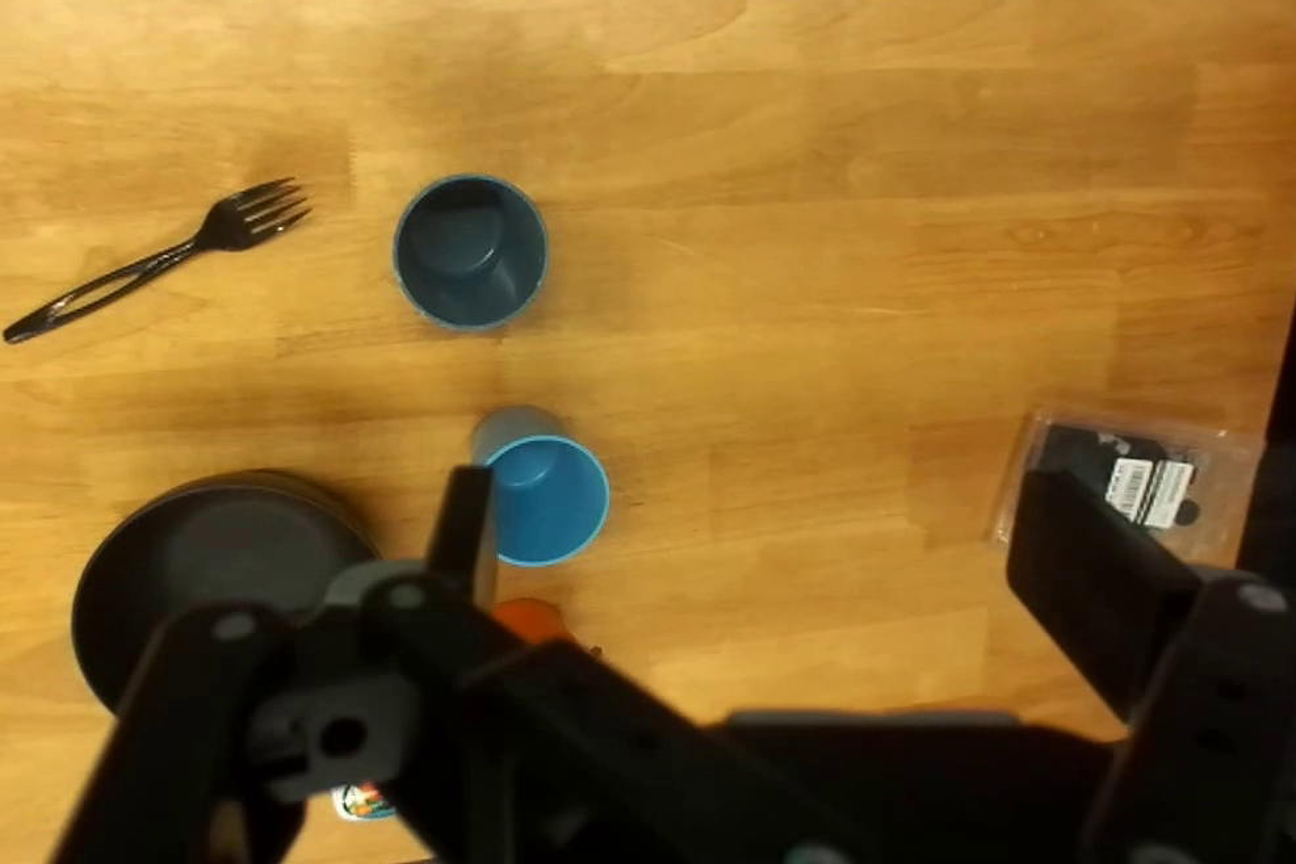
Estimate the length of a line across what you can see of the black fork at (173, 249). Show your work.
True size ≈ 15.8 cm
Edges: (29, 312), (302, 195)
Size in the image = √((302 - 29)² + (312 - 195)²) = 297 px
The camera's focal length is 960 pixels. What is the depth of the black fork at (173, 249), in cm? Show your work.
Depth = focal length · true size / size in the image = 960 · 15.8 / 297 = 51.1 cm
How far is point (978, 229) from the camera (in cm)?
61.8
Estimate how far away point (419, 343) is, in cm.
56.7
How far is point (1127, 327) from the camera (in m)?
0.665
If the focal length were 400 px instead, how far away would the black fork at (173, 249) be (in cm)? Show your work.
Depth = focal length · true size / size in the image = 400 · 15.8 / 297 = 21.3 cm
